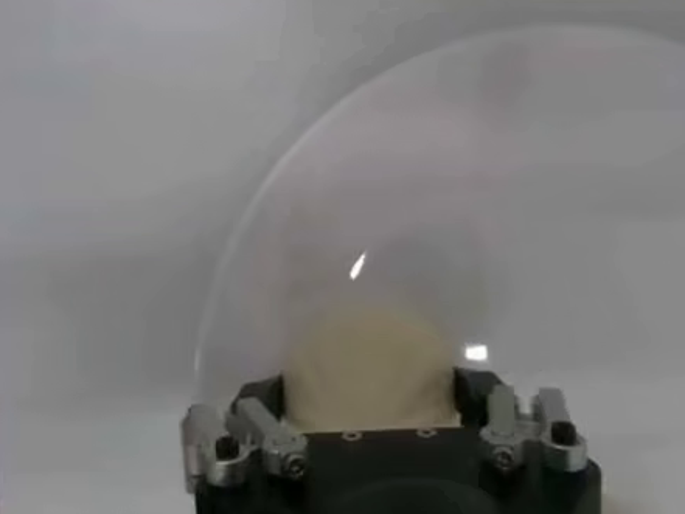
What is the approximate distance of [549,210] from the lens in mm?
228

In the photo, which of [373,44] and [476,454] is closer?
[476,454]

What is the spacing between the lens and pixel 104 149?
0.734 ft

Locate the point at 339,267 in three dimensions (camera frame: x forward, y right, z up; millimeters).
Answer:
(226, -1, -5)

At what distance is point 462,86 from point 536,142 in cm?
4.1

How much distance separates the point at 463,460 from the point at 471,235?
0.353 feet

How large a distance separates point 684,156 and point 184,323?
23.6 cm

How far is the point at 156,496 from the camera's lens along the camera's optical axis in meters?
0.23

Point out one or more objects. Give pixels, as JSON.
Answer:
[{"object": "bun", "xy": [364, 368]}]

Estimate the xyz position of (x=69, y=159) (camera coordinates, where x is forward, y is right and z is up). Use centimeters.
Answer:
(22.3, -11.9, 4.3)

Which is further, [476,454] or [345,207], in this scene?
[345,207]

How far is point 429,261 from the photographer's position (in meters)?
0.23

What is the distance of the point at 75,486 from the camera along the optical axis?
22.6cm

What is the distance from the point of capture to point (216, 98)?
225 millimetres

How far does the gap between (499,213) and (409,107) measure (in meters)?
0.06

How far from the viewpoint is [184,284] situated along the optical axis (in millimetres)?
226

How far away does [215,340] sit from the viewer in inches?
8.90
